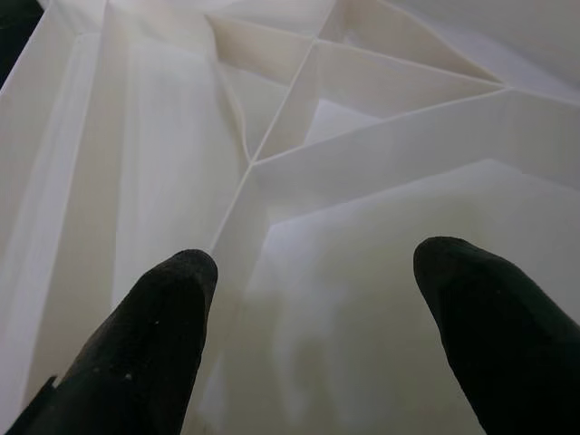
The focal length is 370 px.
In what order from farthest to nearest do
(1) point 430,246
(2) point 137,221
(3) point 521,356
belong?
(2) point 137,221
(1) point 430,246
(3) point 521,356

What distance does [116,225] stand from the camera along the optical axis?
193mm

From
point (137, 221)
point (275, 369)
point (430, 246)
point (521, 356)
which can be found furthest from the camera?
point (137, 221)

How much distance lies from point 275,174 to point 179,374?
0.353 feet

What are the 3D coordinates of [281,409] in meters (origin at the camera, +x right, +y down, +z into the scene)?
(-0.004, 0.064, 0.123)

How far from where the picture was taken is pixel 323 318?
140 mm

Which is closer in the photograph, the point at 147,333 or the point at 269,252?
the point at 147,333

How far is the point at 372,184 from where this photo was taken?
0.549 ft

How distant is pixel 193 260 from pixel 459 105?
0.123 metres

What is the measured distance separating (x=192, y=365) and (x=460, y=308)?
0.059 metres

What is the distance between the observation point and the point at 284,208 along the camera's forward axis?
0.178 meters

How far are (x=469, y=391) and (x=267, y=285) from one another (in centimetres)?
9.3

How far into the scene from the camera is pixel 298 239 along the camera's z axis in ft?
0.541

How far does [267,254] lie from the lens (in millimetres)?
168

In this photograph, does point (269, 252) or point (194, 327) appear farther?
point (269, 252)

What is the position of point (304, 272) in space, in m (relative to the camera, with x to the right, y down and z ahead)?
(0.005, 0.023, 0.155)

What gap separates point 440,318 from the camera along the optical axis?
8.8cm

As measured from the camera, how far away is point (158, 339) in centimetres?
6.6

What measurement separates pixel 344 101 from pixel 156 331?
0.174 meters

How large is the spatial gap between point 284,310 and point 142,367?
0.296ft

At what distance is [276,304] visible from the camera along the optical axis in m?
0.149

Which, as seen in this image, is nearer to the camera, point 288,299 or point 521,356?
point 521,356

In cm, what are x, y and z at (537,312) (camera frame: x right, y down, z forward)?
(4.2, 1.6, 6.3)
